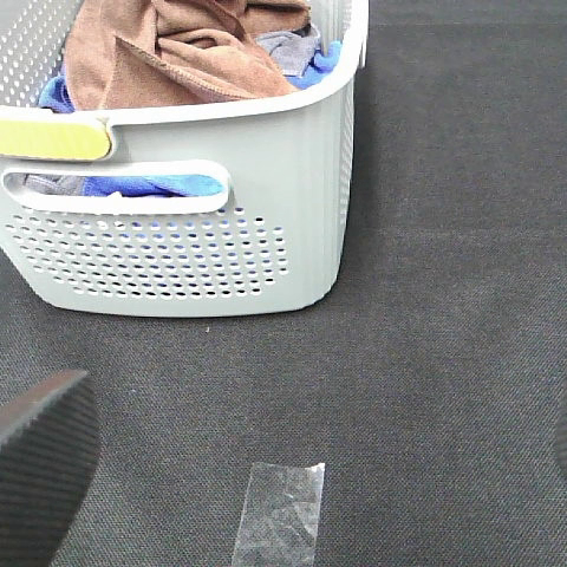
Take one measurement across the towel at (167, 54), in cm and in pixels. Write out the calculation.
Real size ≈ 16.7 cm
Endpoints: (65, 54), (268, 54)
Size in the image = 268 - 65 = 203 px
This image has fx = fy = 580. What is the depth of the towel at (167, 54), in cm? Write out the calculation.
Distance from the camera = focal length · real size / size in the image = 580 · 16.7 / 203 = 47.7 cm
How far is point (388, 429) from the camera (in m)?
0.366
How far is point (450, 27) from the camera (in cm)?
67.5
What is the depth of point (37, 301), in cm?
43.4
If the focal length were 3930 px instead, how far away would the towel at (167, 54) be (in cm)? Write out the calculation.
Distance from the camera = focal length · real size / size in the image = 3930 · 16.7 / 203 = 323.3 cm
